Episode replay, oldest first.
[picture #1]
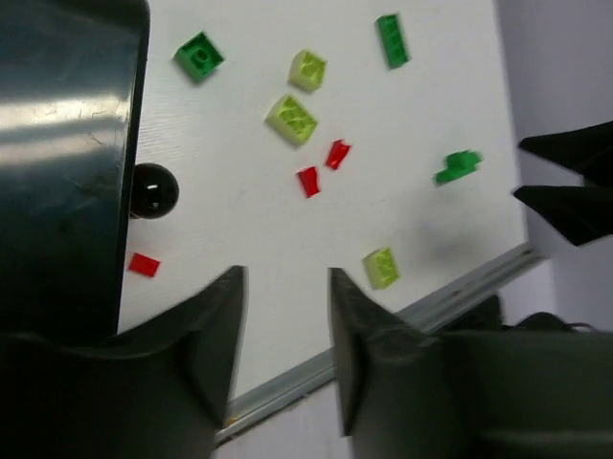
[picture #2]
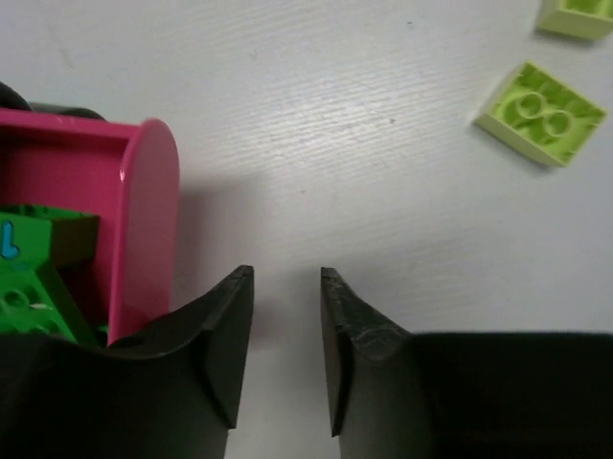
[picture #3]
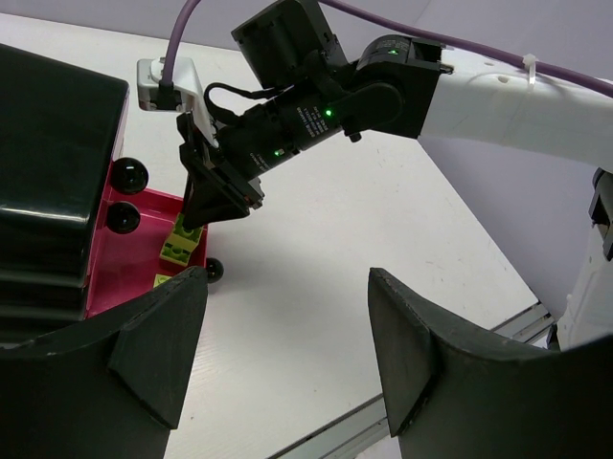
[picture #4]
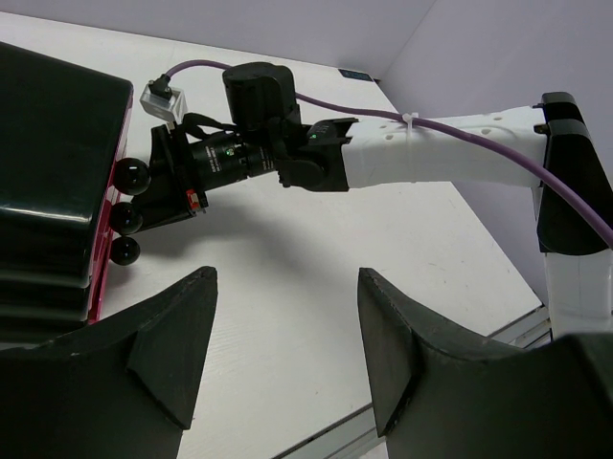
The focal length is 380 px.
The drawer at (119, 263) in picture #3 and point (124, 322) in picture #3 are 35.3 cm apart.
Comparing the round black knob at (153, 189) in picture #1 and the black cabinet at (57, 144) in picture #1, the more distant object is the round black knob.
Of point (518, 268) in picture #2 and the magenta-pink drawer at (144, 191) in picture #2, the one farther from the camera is point (518, 268) in picture #2.
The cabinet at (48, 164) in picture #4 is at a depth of 24.1 cm.
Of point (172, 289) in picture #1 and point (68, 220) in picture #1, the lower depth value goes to point (68, 220) in picture #1.
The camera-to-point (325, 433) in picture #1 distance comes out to 45.3 cm.
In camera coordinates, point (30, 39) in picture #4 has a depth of 54.9 cm.
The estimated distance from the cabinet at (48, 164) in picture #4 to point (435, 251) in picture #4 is 60.3 cm.
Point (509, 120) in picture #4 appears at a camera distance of 32.7 cm.
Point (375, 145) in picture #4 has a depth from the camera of 36.5 cm.
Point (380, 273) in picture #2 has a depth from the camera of 22.3 cm.
